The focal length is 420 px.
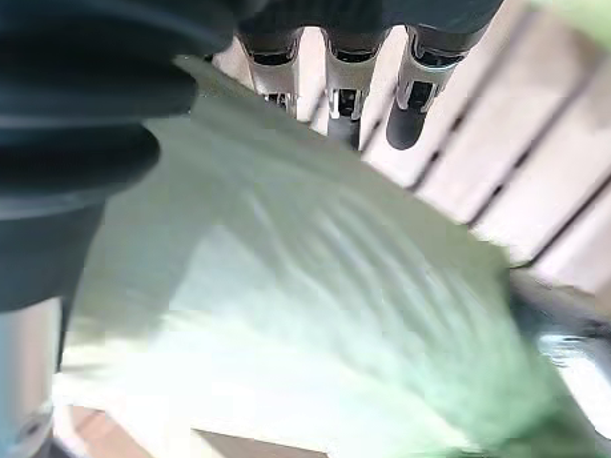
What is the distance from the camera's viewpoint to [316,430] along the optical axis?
11.5 centimetres

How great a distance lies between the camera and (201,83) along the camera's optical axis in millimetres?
92

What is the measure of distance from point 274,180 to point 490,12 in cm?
5.9

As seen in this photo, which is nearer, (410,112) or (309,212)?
(309,212)

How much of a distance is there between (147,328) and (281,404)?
0.041 m

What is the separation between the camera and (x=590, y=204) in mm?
418

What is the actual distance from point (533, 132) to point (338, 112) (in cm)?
34.3

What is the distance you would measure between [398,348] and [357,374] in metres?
0.013

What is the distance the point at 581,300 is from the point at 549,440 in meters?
0.050

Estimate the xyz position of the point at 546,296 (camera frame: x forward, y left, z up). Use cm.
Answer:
(13.8, -8.1, -2.3)

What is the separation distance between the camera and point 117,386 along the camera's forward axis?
8.9 centimetres

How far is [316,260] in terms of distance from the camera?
0.329ft

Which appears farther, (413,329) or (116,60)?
(413,329)

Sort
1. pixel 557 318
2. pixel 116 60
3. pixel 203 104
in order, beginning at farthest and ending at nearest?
pixel 557 318 > pixel 203 104 > pixel 116 60

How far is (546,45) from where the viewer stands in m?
0.384

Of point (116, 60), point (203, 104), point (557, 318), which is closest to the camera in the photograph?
point (116, 60)

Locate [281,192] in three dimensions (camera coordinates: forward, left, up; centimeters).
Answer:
(9.8, 0.5, 0.8)

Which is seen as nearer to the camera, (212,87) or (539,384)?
(212,87)

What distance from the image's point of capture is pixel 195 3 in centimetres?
5.8

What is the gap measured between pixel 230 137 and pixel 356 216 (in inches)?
1.43

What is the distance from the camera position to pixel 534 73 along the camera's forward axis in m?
0.401

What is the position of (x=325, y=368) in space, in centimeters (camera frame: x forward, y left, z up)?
(10.4, -0.5, -3.5)

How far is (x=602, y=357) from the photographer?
0.394 ft
